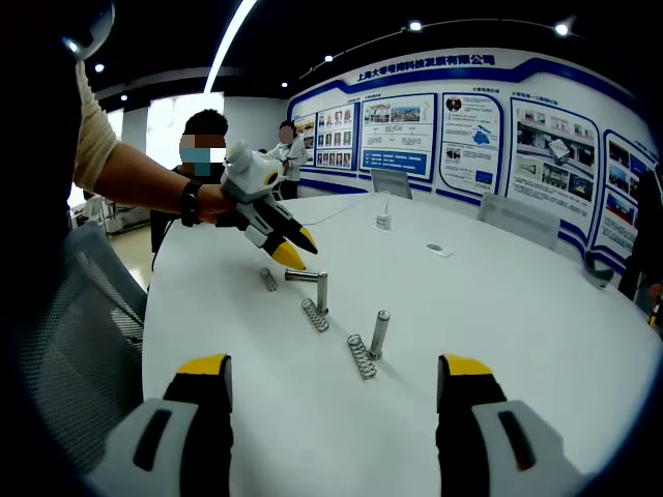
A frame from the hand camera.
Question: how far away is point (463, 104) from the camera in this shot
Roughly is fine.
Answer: About 1.5 meters.

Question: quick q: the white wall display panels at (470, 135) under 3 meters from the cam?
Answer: Yes.

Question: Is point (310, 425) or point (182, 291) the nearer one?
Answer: Point (310, 425).

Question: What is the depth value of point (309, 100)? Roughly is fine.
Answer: About 3.3 meters.

